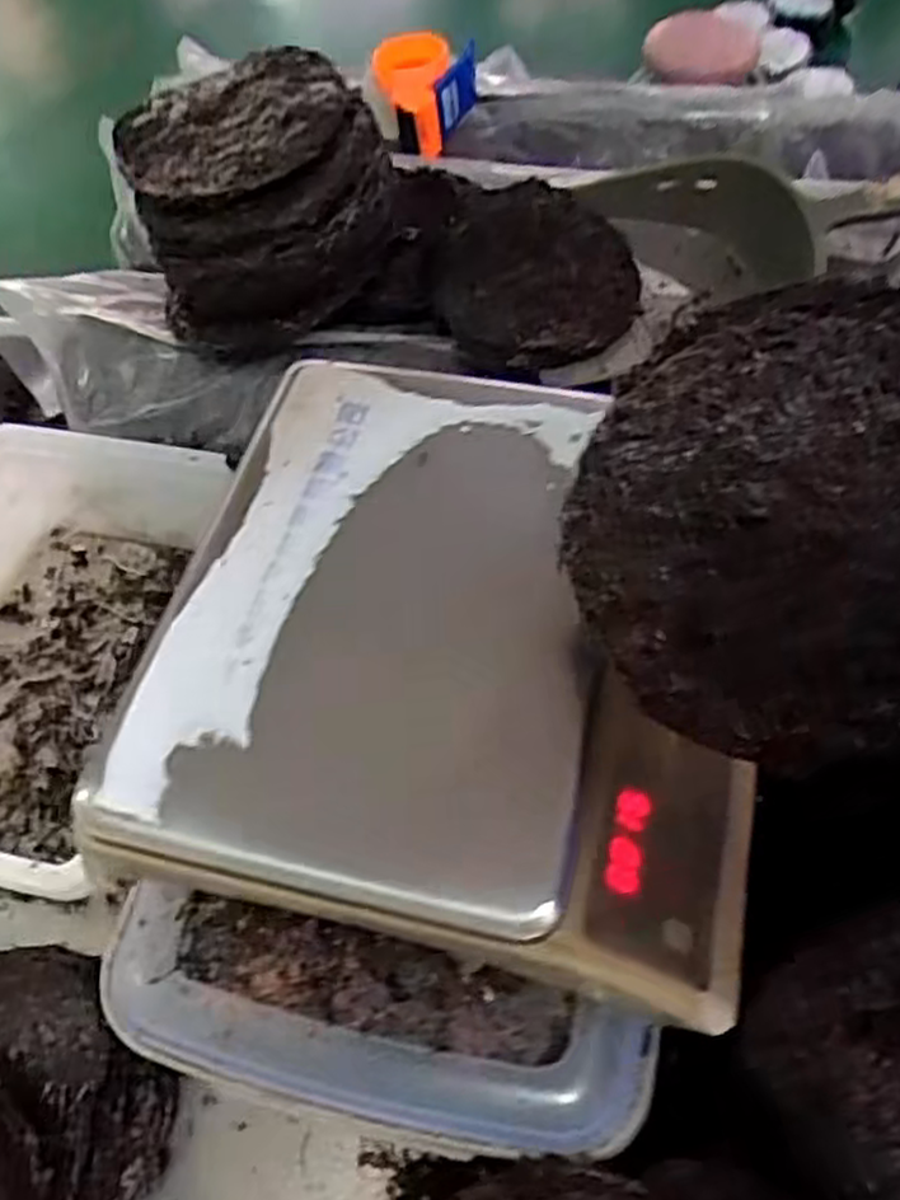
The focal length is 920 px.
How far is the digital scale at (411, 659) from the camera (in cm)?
51.4
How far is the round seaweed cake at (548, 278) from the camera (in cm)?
77.2
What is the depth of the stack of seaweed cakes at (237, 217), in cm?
78.6
